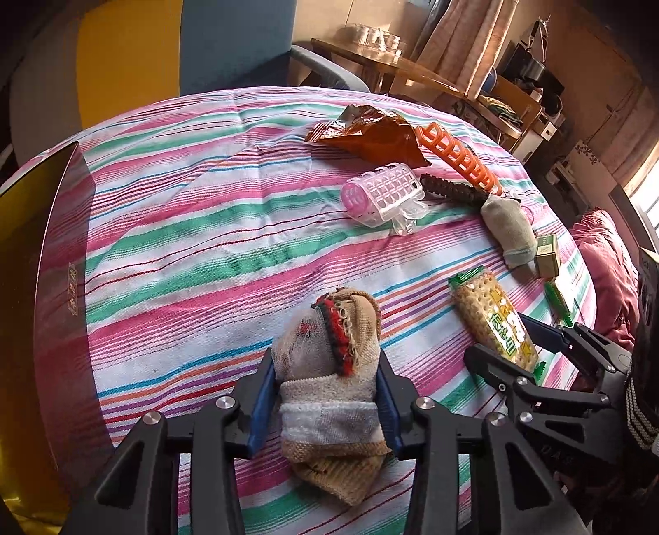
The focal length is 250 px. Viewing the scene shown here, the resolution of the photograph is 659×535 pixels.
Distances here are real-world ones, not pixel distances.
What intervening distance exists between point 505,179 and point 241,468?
502mm

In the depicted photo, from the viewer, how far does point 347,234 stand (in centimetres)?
17.5

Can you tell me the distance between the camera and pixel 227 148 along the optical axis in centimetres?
20.1

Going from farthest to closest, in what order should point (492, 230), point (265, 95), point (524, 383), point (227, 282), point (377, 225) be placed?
point (265, 95) → point (492, 230) → point (377, 225) → point (227, 282) → point (524, 383)

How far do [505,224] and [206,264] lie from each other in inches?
10.37

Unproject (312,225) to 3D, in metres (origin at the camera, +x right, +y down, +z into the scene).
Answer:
(-0.008, -0.044, 0.174)

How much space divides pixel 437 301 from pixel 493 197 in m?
0.152

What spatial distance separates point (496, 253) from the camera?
0.213 metres

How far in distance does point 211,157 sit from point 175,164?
34mm

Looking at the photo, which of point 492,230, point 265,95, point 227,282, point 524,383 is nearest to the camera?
point 524,383

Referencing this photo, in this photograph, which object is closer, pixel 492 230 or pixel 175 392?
pixel 175 392

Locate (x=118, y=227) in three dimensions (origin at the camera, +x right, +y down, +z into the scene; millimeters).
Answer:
(-153, -44, 138)

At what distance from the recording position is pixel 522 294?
19.4cm

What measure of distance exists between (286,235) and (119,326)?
4.84 inches

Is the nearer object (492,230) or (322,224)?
(322,224)

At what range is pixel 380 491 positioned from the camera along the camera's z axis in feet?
0.318

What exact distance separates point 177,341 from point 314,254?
0.323 ft

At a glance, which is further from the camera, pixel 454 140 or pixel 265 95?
pixel 265 95

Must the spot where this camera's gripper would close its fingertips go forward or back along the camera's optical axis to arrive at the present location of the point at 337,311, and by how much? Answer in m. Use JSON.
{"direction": "back", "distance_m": 0.031}

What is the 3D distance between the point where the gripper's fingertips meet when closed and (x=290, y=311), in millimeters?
29

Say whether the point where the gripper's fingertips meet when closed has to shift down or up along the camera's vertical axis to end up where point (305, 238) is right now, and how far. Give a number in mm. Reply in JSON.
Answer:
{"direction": "up", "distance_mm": 67}

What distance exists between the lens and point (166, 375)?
4.19 inches

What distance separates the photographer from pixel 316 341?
9.7 centimetres

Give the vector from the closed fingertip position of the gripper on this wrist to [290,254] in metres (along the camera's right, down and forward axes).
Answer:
(-0.021, -0.056, 0.028)

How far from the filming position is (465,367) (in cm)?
14.3

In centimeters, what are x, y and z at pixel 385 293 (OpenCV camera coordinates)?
(3.9, 0.4, 15.8)

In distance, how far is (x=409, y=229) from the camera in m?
0.189
